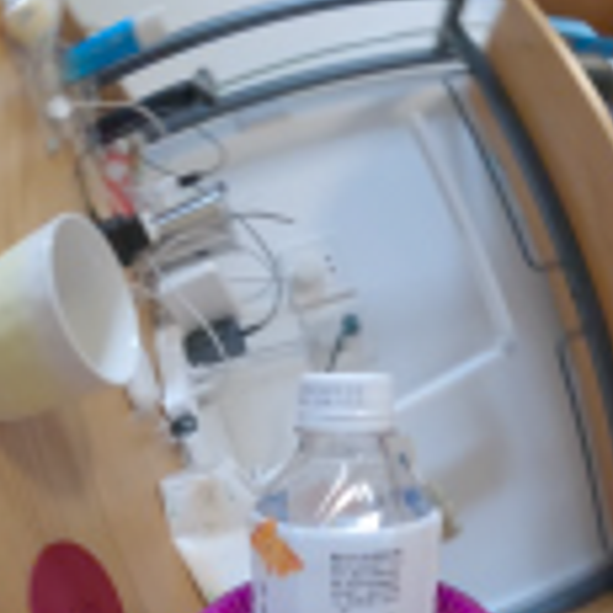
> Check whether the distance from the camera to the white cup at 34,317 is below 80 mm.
no
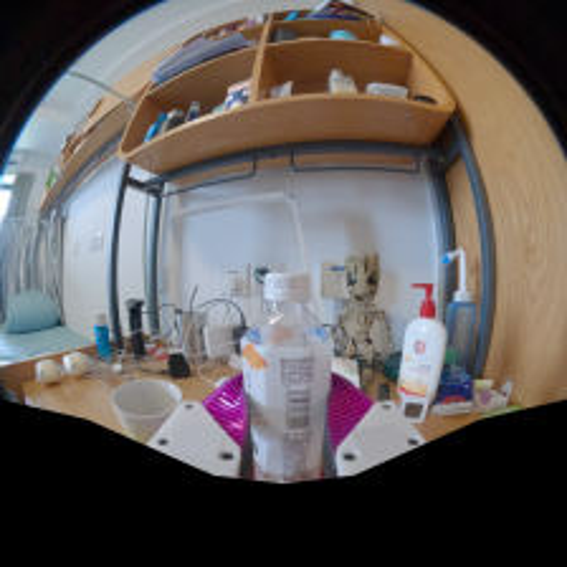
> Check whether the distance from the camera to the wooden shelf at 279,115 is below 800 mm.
yes
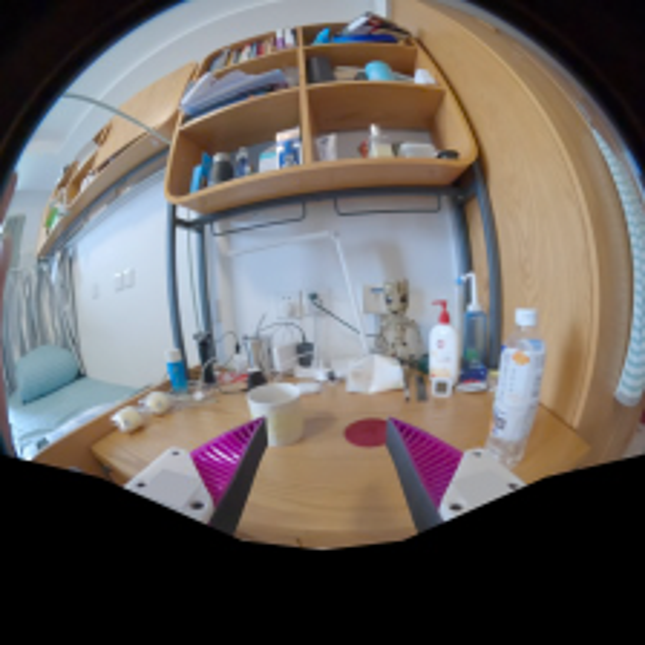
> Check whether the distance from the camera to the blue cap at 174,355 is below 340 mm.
no
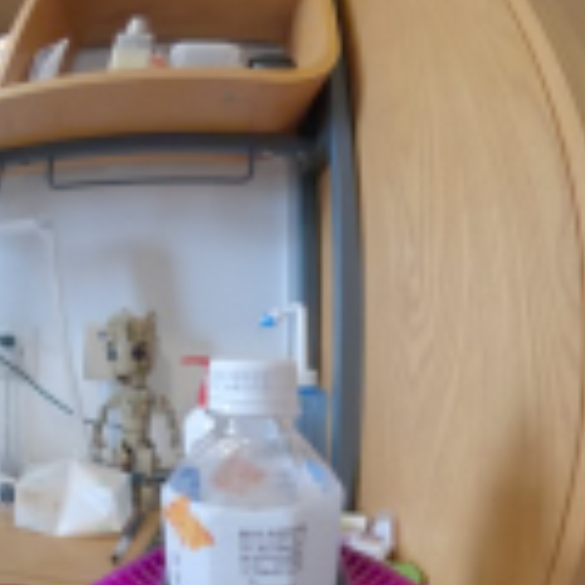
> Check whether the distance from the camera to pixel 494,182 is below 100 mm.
no
